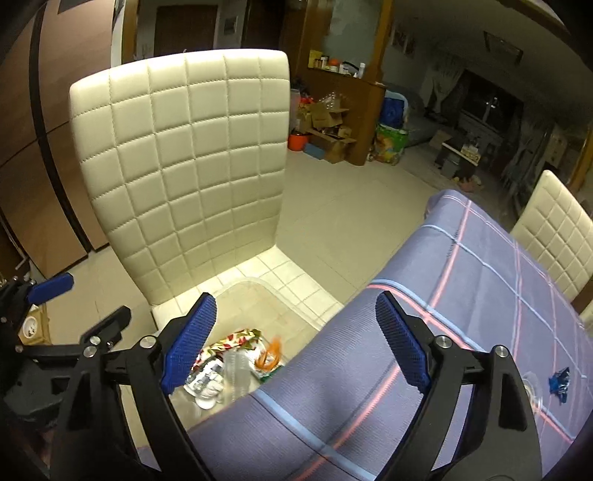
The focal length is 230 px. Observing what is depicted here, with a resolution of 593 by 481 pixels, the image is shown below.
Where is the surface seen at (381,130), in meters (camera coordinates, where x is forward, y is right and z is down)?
(2.150, 0.916, -1.155)

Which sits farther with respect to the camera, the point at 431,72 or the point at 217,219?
the point at 431,72

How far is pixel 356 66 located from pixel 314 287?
236.7 cm

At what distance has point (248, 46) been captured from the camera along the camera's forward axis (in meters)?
2.311

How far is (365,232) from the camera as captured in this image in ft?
4.840

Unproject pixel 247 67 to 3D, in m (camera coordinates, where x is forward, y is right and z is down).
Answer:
(0.301, -0.082, -0.287)

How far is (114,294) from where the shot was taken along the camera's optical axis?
0.862m

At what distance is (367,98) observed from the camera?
5.628 feet

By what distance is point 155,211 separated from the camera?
335 mm

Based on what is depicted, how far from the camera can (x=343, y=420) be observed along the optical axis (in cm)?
12.7

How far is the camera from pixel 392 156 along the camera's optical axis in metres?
2.291

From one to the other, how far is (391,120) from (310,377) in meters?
2.668

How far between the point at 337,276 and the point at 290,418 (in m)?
1.096

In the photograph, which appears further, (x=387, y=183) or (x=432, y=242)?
(x=387, y=183)

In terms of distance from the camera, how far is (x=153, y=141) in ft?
0.898

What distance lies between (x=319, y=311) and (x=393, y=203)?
153.6 centimetres

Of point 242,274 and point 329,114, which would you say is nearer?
point 242,274

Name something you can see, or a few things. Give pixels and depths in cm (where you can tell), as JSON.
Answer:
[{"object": "blurred orange scrap", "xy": [272, 351], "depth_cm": 39.7}, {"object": "purple checked tablecloth", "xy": [463, 288], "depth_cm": 23.0}, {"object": "small blue wrapper", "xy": [559, 383]}, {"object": "bin", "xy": [252, 286], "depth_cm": 37.7}]
